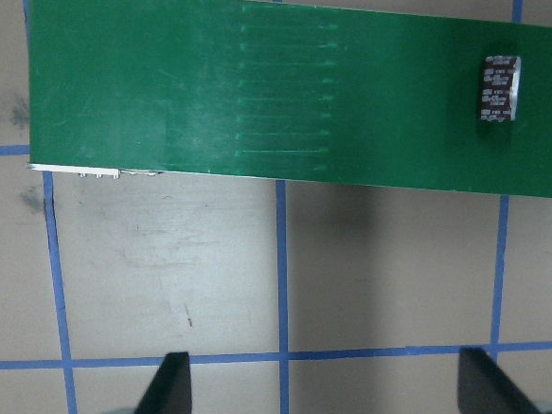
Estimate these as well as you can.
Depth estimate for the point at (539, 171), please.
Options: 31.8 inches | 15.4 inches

15.4 inches

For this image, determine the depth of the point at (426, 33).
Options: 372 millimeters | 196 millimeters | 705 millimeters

372 millimeters

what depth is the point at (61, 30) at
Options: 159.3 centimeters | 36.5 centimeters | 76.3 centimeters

36.5 centimeters

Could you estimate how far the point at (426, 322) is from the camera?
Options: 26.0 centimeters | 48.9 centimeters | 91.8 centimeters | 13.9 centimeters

48.9 centimeters

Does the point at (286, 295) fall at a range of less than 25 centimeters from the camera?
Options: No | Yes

No

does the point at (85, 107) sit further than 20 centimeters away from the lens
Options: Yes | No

Yes

